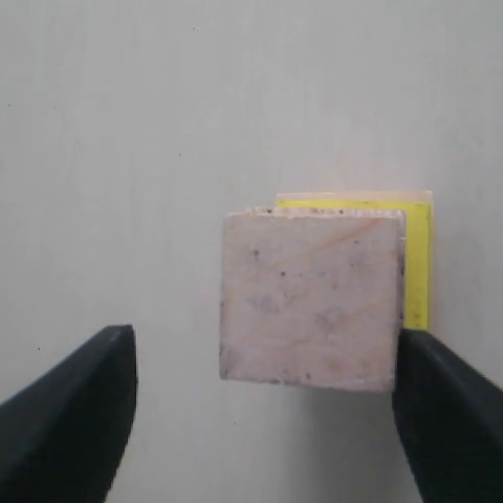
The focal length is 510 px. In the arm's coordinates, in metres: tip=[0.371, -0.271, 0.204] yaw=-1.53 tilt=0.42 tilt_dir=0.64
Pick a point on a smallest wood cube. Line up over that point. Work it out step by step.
Smallest wood cube: at (312, 287)
Spot straight below the gripper: (272, 365)
Offset right in the picture ~ 0.010 m
Offset up in the picture ~ 0.019 m
Picture right, in the arm's axes = (cos(yaw), sin(yaw)) = (cos(-1.53), sin(-1.53)) = (0.041, -0.999)
Picture up, in the arm's axes = (-sin(yaw), cos(yaw)) = (0.999, 0.041)
Move = offset right * picture right + offset up * picture up = 0.010 * (0.041, -0.999) + 0.019 * (0.999, 0.041) = (0.019, -0.009) m
Target = tip + move = (0.371, -0.271) + (0.019, -0.009) = (0.390, -0.280) m
Length of the move = sqrt(0.019**2 + (-0.009)**2) = 0.021 m
Lined up before the move (within 0.02 m)? 0.021 >= 0.02, so no
